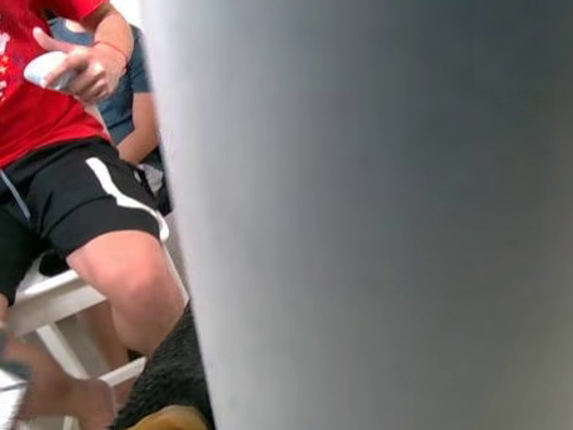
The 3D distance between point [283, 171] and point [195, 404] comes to 4 cm.
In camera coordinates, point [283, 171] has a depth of 5 cm.
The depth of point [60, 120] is 98 cm.
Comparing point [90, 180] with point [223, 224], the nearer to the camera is point [223, 224].
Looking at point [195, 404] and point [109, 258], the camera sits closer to point [195, 404].
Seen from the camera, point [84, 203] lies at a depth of 89 cm.
